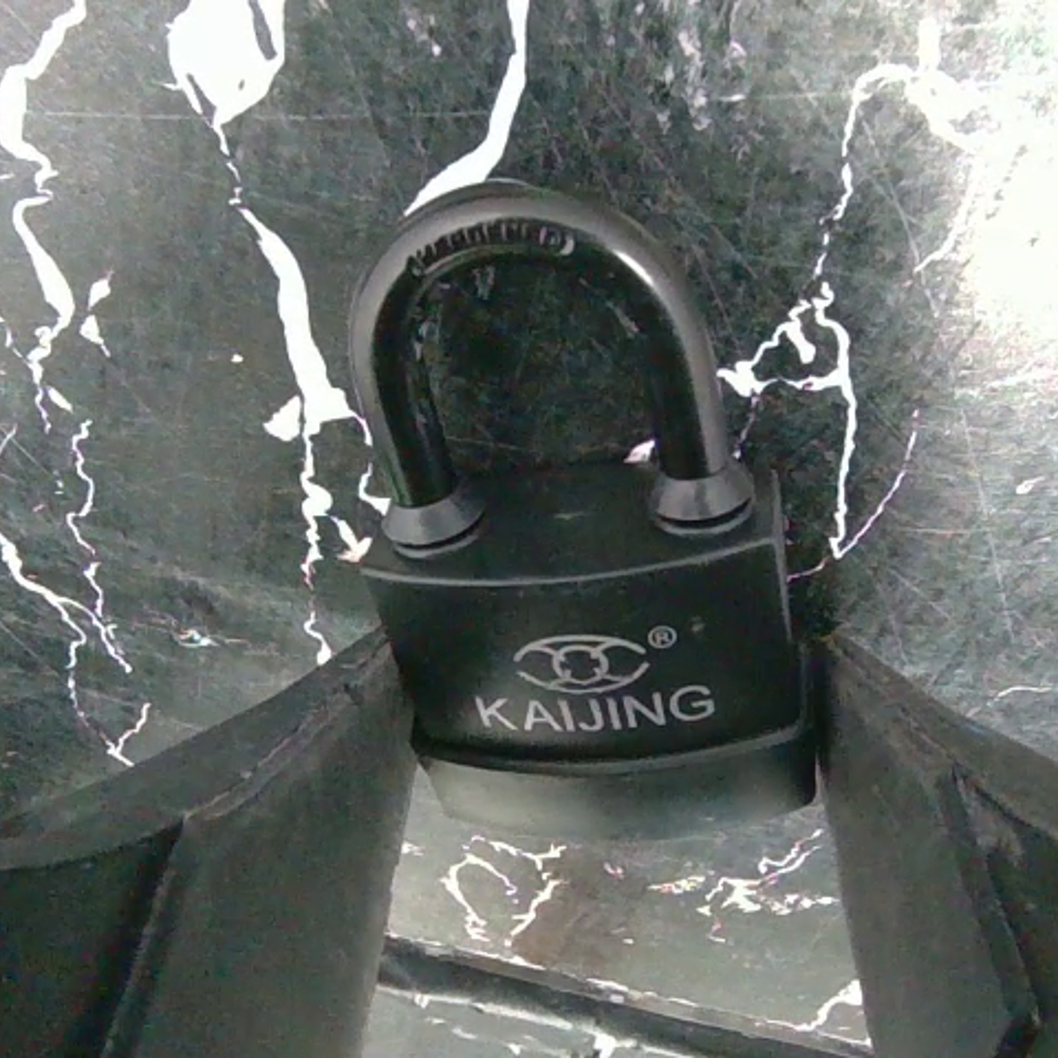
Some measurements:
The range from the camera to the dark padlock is 11 cm.
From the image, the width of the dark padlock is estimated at 5 cm.
